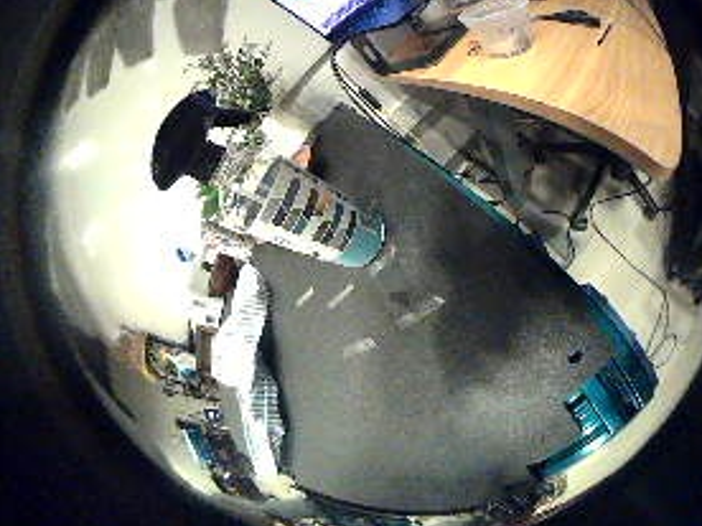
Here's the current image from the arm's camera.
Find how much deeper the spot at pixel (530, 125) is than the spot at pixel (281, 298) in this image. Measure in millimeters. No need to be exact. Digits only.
189
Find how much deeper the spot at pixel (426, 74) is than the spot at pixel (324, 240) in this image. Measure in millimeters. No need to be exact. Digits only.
63
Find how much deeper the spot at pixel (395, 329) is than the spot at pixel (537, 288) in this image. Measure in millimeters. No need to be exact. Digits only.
81
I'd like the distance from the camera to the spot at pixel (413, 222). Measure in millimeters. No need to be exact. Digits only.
180
